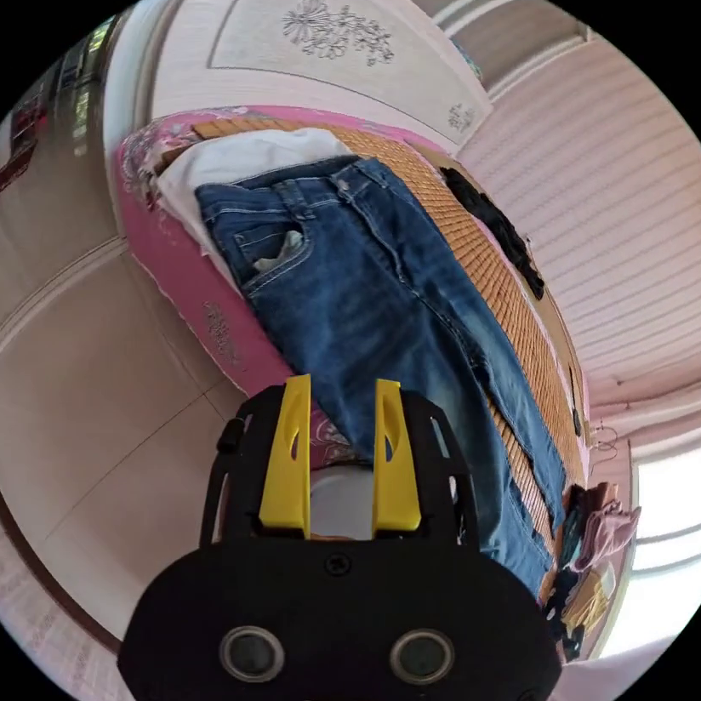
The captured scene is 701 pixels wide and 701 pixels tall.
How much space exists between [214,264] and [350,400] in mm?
205

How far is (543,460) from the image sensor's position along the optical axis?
0.50 metres

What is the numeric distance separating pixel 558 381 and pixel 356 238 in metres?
1.05

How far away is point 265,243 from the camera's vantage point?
23.6cm

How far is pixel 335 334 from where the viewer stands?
0.26 m

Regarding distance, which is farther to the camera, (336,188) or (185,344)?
(185,344)

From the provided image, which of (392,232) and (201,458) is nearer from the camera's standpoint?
(392,232)

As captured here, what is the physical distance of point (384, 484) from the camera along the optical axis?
6.8cm

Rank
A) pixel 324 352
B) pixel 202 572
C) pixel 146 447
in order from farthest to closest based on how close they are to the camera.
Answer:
pixel 146 447
pixel 324 352
pixel 202 572

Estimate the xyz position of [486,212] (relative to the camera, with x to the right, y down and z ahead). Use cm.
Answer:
(56.5, -59.6, 84.2)

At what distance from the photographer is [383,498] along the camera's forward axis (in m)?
0.06

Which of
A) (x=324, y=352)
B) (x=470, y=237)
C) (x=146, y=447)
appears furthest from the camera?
(x=470, y=237)

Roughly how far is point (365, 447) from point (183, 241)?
0.33m

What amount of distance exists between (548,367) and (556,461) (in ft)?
1.16

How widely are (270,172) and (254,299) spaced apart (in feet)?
0.65

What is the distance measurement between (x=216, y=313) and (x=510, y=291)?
83.7 centimetres

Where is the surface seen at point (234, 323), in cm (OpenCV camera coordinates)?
(-14.4, -3.6, 28.1)

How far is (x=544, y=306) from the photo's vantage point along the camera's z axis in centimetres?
106.2

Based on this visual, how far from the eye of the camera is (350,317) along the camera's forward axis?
0.27 m

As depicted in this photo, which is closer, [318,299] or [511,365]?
[318,299]

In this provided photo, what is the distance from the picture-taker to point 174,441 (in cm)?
50.3

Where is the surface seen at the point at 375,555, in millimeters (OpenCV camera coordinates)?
(6, 47, 43)

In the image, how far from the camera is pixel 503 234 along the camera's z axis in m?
0.88
